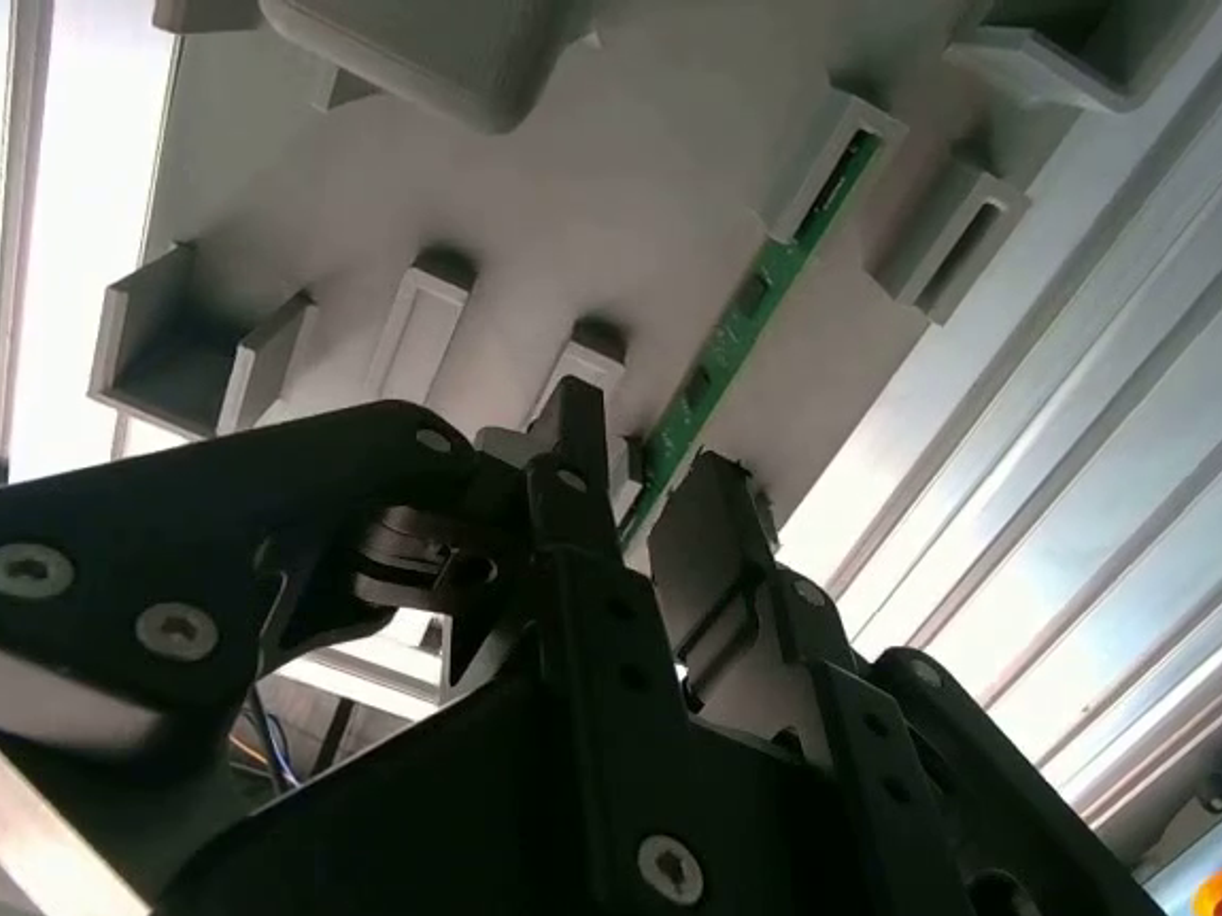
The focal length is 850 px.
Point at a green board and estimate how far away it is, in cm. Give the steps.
Location: (778, 266)
Edge pixels: (633, 504), (859, 135)
Span in pixels = sqrt((859 - 633)^2 + (504 - 135)^2) = 433 px
Physical span ≈ 11.2 cm
Distance from the camera = focal length * physical span / span in pixels = 850 * 11.2 / 433 = 22.0 cm
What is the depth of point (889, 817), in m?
0.08
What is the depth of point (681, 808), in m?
0.07
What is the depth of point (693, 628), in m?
0.13
